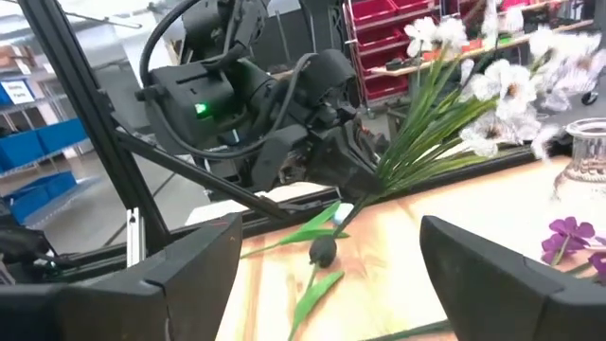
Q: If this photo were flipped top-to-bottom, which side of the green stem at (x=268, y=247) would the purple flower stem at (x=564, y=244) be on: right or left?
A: right
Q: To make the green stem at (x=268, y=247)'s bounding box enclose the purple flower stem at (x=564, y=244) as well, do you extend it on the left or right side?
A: right
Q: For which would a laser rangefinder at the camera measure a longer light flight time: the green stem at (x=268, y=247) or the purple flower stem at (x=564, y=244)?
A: the green stem
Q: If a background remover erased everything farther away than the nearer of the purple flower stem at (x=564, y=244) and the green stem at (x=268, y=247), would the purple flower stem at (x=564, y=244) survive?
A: yes
